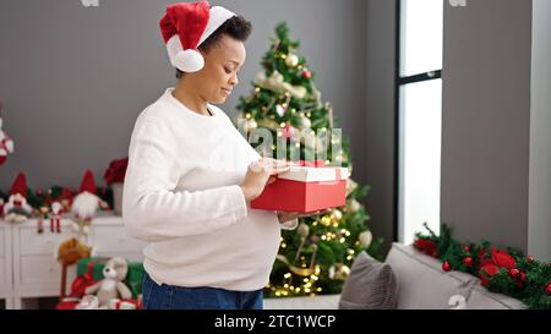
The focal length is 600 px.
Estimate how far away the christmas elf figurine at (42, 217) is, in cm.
330.3
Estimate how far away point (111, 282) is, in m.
3.002
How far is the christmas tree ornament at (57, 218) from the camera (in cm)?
330.1
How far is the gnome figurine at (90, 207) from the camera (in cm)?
325.6
